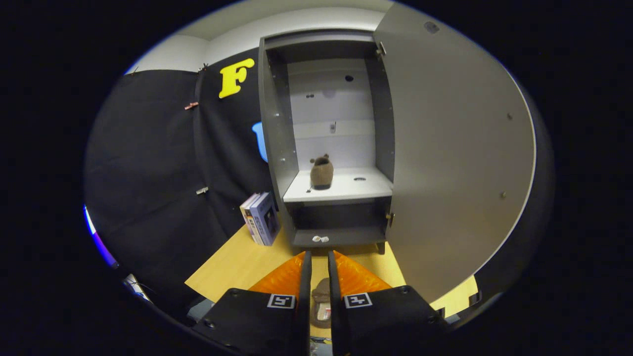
<question>What's the camera depth reading for the table at column 237, row 264? Tell me briefly.</question>
<answer>It's 21.9 inches away.</answer>
<question>Depth of the grey shoe cabinet at column 276, row 148 from the viewer? Tell me briefly.</question>
<answer>17.6 inches or so.</answer>
<question>how far between the table at column 237, row 264 and the grey shoe cabinet at column 276, row 148
Tell me briefly.</question>
<answer>About 22.7 inches, straight-line.</answer>
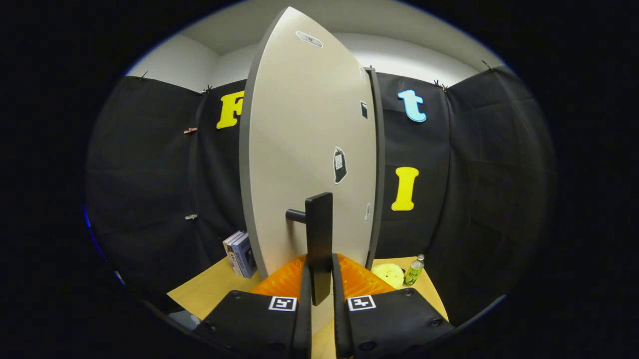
<question>What's the camera depth reading for the small green bottle at column 414, row 270? Tell me briefly.</question>
<answer>It's 20.9 inches away.</answer>
<question>Depth of point column 413, row 175 from the viewer? Tell me briefly.</question>
<answer>36.4 inches or so.</answer>
<question>how far between the yellow plush toy at column 389, row 274 and point column 453, row 195
Tell me briefly.</question>
<answer>About 29.7 inches, straight-line.</answer>
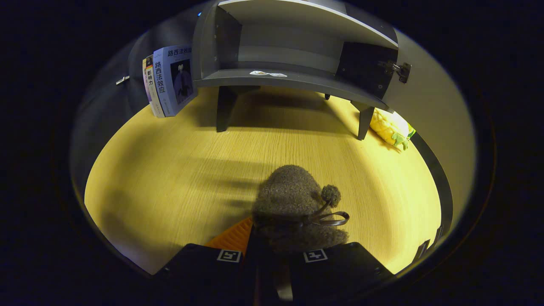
<question>What's the camera depth reading for the yellow plush toy at column 389, row 127? Tell me briefly.</question>
<answer>It's 10.3 inches away.</answer>
<question>Depth of the pale wooden tabletop at column 178, row 170 from the viewer? Tell me briefly.</question>
<answer>7.3 inches or so.</answer>
<question>how far between the pale wooden tabletop at column 178, row 170 and point column 203, row 100
Tell me briefly.</question>
<answer>About 11.0 inches, straight-line.</answer>
